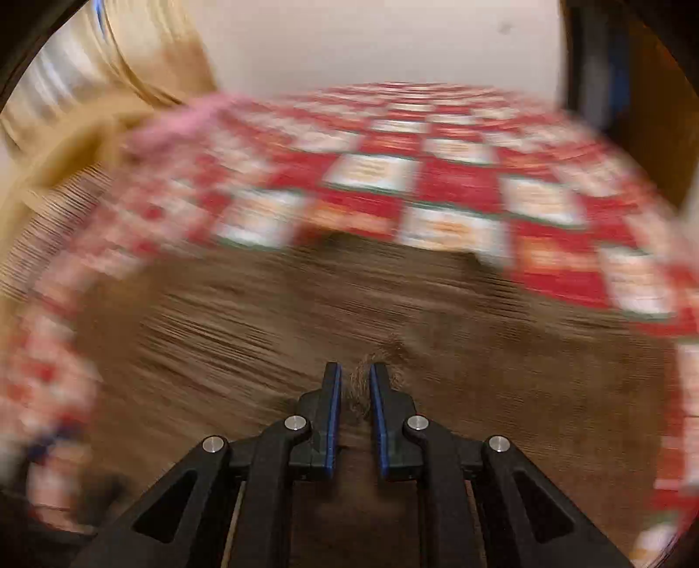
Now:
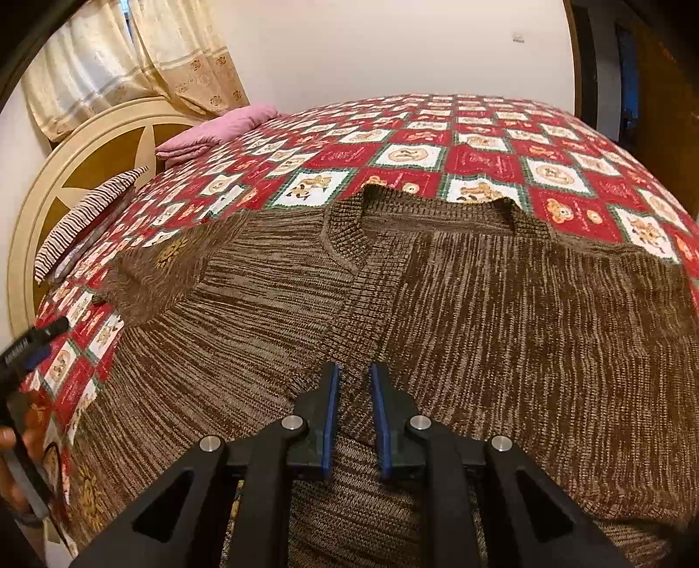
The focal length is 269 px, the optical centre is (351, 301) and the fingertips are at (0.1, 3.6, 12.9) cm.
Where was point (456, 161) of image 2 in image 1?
[423, 180]
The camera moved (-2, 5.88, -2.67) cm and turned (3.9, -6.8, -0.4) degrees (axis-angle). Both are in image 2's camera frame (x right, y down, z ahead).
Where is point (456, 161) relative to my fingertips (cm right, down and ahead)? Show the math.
In image 1: (423, 180)
Lens distortion: too large to triangulate
Depth by eye ≈ 25.1 cm
Right of the camera ≈ 11.5 cm
Down from the camera ≈ -15.3 cm
Offset = (right, down, depth) − fingertips = (11.5, -15.3, 25.1) − (0.1, 3.6, 12.9) = (11.4, -18.9, 12.2) cm
Is that point where the fingertips would close? no
